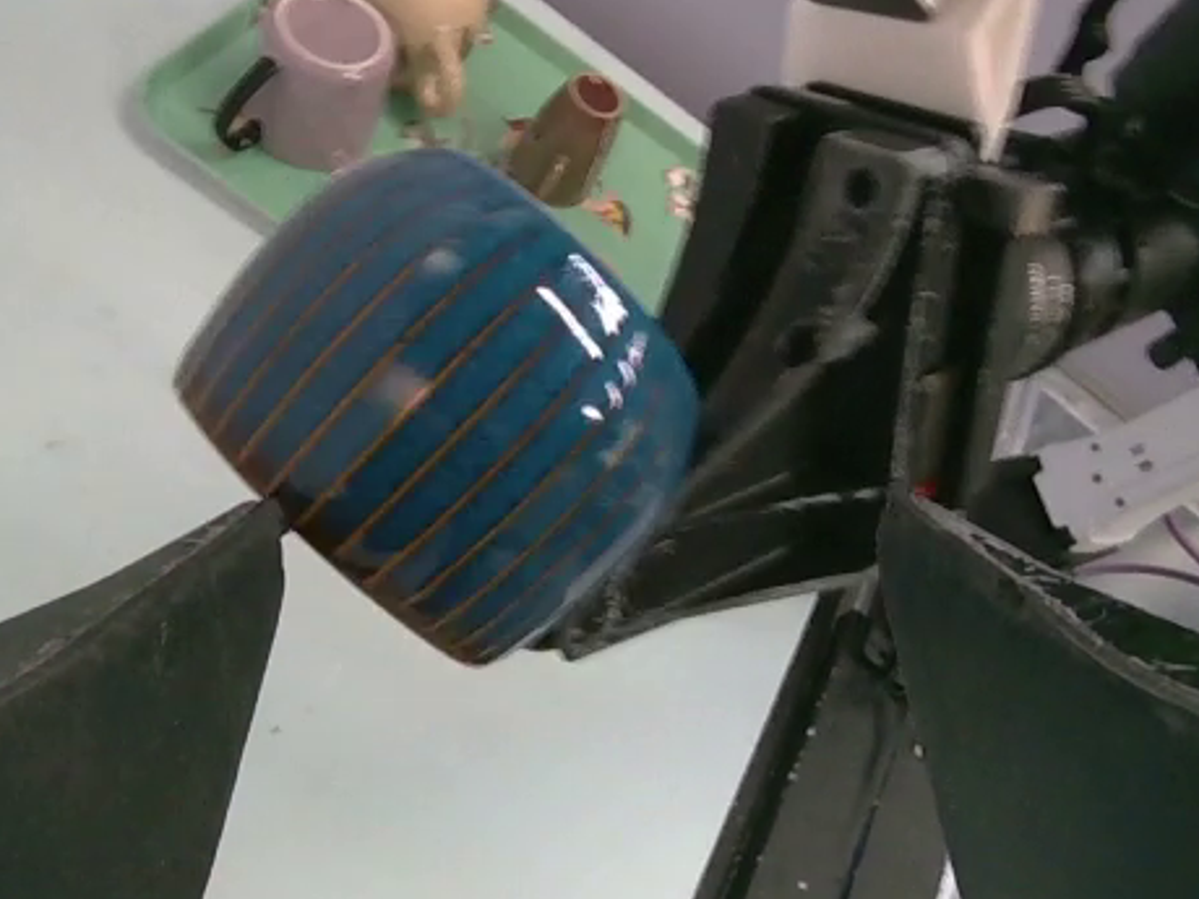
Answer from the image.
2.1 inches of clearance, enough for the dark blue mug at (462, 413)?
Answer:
no
